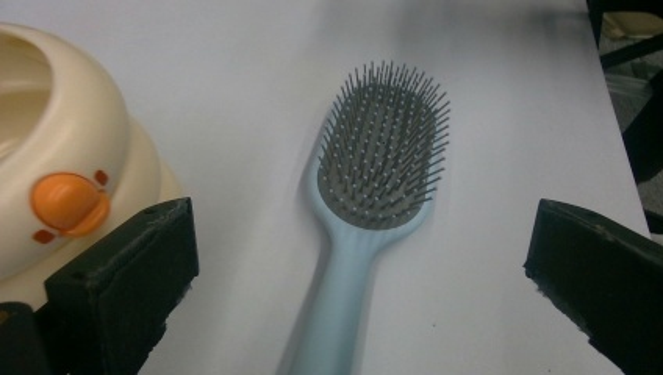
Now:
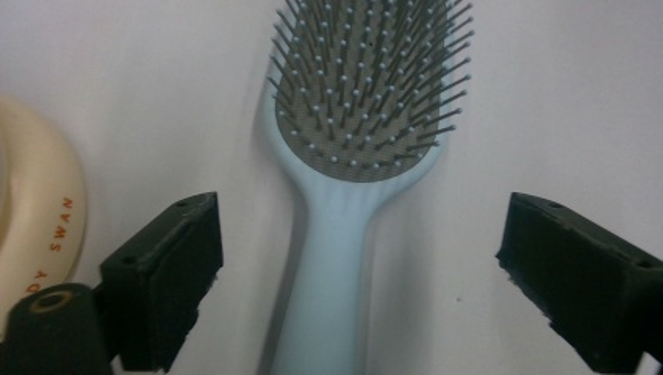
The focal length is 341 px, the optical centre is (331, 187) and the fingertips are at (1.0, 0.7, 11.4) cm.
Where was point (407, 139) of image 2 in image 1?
[402, 204]
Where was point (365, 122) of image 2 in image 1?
[375, 190]
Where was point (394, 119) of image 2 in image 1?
[395, 190]
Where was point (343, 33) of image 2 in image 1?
[366, 135]
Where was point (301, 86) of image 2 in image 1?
[337, 163]
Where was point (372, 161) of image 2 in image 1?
[378, 215]
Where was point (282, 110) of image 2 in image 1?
[324, 176]
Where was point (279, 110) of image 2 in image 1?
[321, 176]
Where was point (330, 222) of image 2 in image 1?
[346, 256]
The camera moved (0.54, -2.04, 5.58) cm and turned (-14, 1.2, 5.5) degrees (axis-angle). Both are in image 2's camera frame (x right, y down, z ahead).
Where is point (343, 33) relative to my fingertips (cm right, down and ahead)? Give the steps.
Match in image 1: (366, 135)
Lens distortion: small
With the camera's turn undone = (366, 135) rotated by (14, -1.2, -5.5) degrees = (351, 42)
Disparity in y = 42 - 33 = 9 px, too small to triangulate
Depth ≈ 10.9 cm
Right of the camera = (x - centre x) × depth / focal length = (343 - 331) × 10.9 / 341 = 0.4 cm
Down from the camera = (y - centre y) × depth / focal length = (33 - 187) × 10.9 / 341 = -4.9 cm
Offset = (right, down, depth) - fingertips = (0.4, -4.9, 10.9) - (1.0, 0.7, 11.4) = (-0.6, -5.6, -0.5) cm
Is that point where the fingertips would close? no
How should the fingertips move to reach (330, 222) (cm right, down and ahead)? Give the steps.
Match in image 1: (346, 256)
Lens distortion: small
With the camera's turn undone = (346, 256) rotated by (14, -1.2, -5.5) degrees = (341, 170)
Disparity in y = 170 - 222 = -52 px
Pixels from centre = 170 - 187 = -17 px
Depth = (focal length × move down - pixels from centre × move ahead) / disparity = (341 × (-2.04) - (-17) × 5.58) / (-52) = (-695.64 - (-94.86)) / (-52) = -600.78 / (-52) = 11.6 cm
Right of the camera = (x - centre x) × depth / focal length = (330 - 331) × 11.6 / 341 = 0.0 cm
Down from the camera = (y - centre y) × depth / focal length = (222 - 187) × 11.6 / 341 = 1.2 cm
Offset = (right, down, depth) - fingertips = (0.0, 1.2, 11.6) - (1.0, 0.7, 11.4) = (-1.0, 0.5, 0.2) cm
Is that point where the fingertips would close? yes
